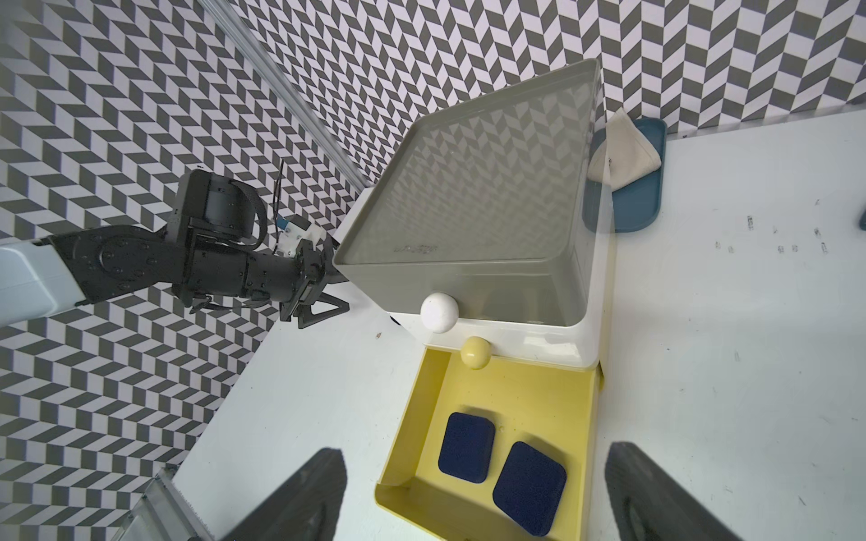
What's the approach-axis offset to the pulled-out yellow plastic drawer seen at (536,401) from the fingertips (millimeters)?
Approx. 179 millimeters
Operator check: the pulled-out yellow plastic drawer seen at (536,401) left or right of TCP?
Right
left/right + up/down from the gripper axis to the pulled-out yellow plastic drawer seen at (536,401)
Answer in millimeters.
87 millimeters to the right and 166 millimeters down
